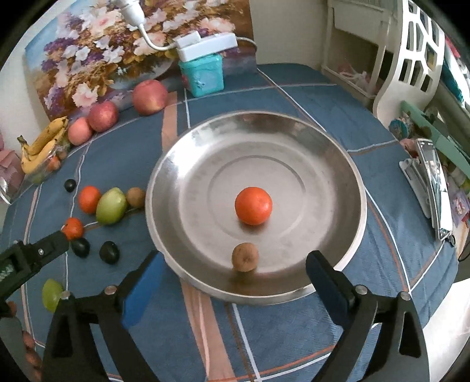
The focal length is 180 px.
teleop here, will the kiwi at <245, 257> fit between the pads at 40 mm open?
Answer: Yes
i need the depth for the teal box at <202, 75>
(Unit: mm)
Answer: That's 284 mm.
Which one's nearer, the steel plate at <293, 146> or the kiwi at <245, 257>?
Answer: The closer one is the kiwi.
